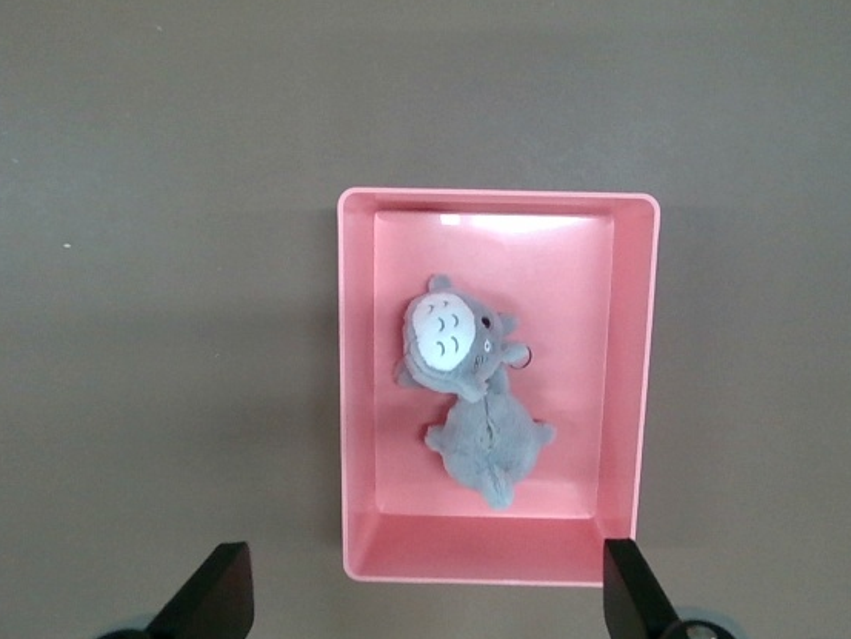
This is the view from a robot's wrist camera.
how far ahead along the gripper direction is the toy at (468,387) around 33.2 cm
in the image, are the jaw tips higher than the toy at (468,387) no
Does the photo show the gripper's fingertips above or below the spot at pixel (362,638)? above
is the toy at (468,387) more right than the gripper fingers yes
